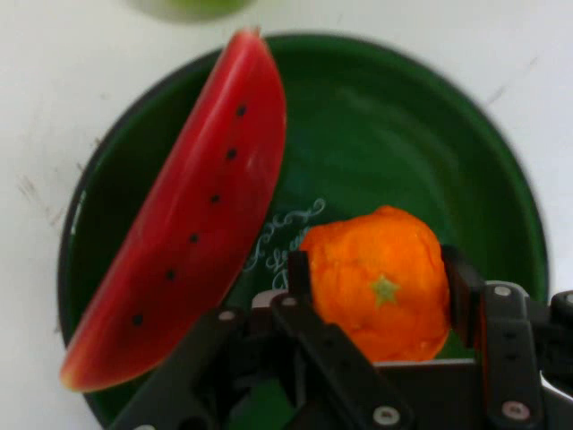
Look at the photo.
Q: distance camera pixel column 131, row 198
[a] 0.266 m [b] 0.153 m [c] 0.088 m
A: a
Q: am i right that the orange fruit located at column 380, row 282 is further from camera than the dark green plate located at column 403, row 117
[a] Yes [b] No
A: b
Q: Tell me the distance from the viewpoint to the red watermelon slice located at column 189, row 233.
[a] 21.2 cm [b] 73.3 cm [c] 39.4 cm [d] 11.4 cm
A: a
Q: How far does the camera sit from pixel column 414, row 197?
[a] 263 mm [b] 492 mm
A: a
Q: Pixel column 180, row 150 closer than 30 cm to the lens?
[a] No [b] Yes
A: b
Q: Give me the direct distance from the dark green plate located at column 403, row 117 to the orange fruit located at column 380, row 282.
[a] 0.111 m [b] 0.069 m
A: a
